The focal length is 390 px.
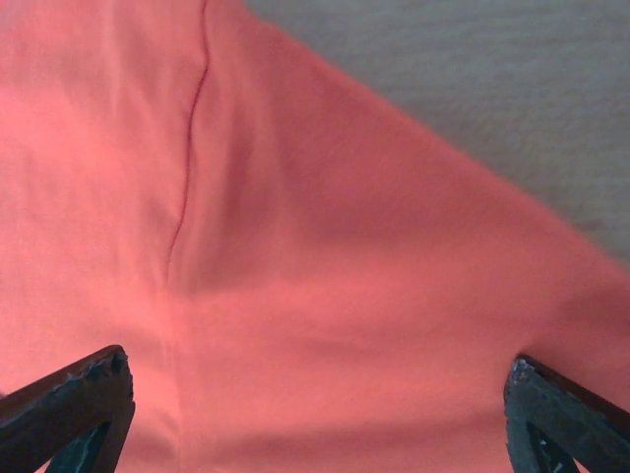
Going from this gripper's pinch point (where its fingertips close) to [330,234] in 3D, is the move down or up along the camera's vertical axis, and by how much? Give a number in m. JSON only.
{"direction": "up", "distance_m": 0.033}

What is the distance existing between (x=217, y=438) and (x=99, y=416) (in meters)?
0.056

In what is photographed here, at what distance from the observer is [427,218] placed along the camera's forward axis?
97mm

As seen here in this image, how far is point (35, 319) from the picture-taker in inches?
5.79

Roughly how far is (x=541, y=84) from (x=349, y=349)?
82 mm

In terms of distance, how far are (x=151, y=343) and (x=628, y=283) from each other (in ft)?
0.448

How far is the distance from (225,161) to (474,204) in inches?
2.71

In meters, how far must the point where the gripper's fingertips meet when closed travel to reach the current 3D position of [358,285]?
0.024

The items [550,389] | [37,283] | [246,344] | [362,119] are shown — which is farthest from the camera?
[37,283]

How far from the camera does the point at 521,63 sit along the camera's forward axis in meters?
0.089

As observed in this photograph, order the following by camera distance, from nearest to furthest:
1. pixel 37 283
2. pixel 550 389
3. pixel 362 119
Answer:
pixel 550 389
pixel 362 119
pixel 37 283

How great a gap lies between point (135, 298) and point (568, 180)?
0.430 feet

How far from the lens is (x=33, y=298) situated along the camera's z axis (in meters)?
0.146

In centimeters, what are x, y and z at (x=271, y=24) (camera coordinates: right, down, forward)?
(-1.2, -5.8, 10.5)

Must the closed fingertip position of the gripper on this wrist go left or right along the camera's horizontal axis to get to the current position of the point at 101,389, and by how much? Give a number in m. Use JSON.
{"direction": "left", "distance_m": 0.048}

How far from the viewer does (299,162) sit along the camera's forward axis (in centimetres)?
10.6

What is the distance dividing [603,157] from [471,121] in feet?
0.097

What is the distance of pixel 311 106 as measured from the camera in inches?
4.06

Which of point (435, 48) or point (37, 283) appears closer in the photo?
point (435, 48)

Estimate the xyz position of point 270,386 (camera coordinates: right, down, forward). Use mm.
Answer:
(-14, 47, 118)

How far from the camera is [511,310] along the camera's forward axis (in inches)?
3.73

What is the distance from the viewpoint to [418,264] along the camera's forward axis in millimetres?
99

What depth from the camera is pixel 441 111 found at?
95mm

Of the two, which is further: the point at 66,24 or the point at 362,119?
the point at 66,24

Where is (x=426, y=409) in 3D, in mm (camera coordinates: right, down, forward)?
(30, 47, 103)

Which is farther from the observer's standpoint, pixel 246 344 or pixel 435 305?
pixel 246 344

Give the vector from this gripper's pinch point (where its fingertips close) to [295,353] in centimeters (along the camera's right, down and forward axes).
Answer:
(-0.7, 0.3, 1.9)
